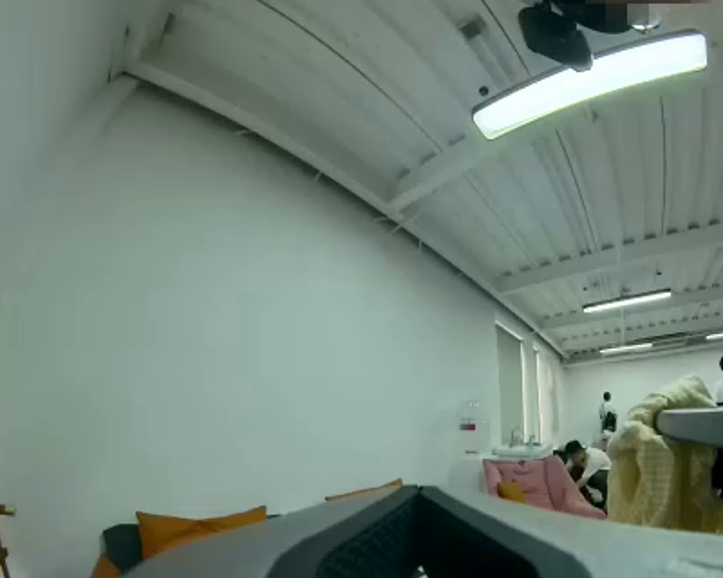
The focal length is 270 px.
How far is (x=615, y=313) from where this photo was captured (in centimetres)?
302.6

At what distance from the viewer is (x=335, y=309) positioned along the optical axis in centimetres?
171.6

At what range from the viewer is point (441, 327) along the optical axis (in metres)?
2.37

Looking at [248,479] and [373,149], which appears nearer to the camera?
[248,479]

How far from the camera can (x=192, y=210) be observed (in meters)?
1.35

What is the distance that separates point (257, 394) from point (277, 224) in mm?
965

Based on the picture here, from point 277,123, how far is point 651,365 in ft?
20.16

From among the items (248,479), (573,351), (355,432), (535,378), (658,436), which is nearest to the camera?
(658,436)

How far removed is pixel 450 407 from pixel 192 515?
2010 mm

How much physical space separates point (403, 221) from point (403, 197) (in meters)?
0.24

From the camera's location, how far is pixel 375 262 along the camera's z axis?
2074 mm

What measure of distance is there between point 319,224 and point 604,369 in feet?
17.60

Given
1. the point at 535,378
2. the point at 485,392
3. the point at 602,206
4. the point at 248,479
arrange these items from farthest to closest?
the point at 535,378 > the point at 485,392 > the point at 602,206 > the point at 248,479

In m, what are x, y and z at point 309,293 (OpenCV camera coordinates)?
(-0.305, 0.023, 1.643)

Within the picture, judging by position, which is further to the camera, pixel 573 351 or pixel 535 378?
pixel 573 351

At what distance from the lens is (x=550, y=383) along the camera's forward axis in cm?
388.3

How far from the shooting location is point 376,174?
203.5cm

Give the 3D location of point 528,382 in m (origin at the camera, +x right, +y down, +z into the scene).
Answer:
(2.584, 1.380, 3.542)

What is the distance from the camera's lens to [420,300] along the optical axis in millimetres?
2284

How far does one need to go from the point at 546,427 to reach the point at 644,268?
299.6cm

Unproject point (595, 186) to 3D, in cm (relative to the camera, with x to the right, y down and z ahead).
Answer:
(175.6, -90.8, 167.0)

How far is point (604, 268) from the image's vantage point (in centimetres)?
216.0

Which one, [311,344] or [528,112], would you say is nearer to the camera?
[528,112]
